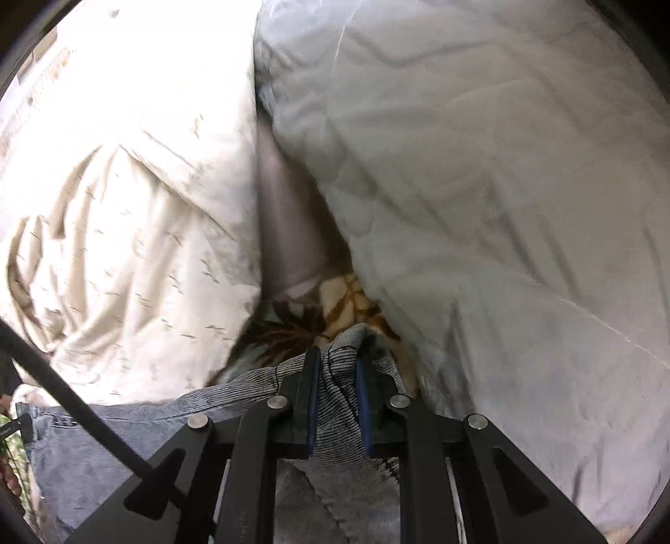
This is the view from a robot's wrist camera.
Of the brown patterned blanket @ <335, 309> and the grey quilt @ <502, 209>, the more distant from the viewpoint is the brown patterned blanket.
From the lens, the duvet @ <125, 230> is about 24 centimetres away.
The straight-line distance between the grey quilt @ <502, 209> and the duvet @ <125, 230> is 37 centimetres.
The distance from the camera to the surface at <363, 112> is 12 centimetres.
